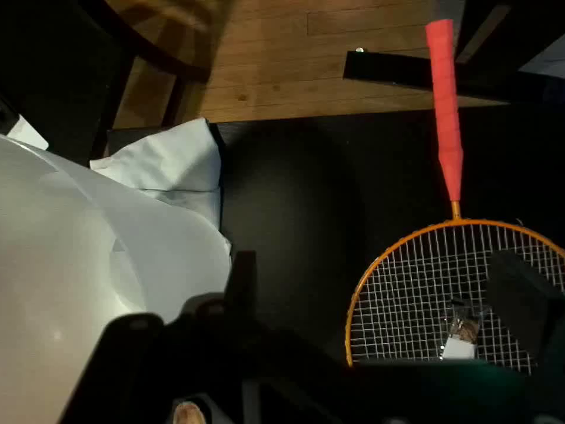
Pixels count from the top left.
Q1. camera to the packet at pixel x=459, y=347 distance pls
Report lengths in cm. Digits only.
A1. 51.2

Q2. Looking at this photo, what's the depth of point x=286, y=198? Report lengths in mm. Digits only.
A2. 546

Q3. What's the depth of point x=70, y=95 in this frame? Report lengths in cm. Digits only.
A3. 92.1

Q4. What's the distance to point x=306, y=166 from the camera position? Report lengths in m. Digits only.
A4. 0.539

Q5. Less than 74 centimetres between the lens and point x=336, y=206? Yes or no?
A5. Yes

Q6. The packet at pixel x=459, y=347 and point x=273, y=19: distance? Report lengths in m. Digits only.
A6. 1.088

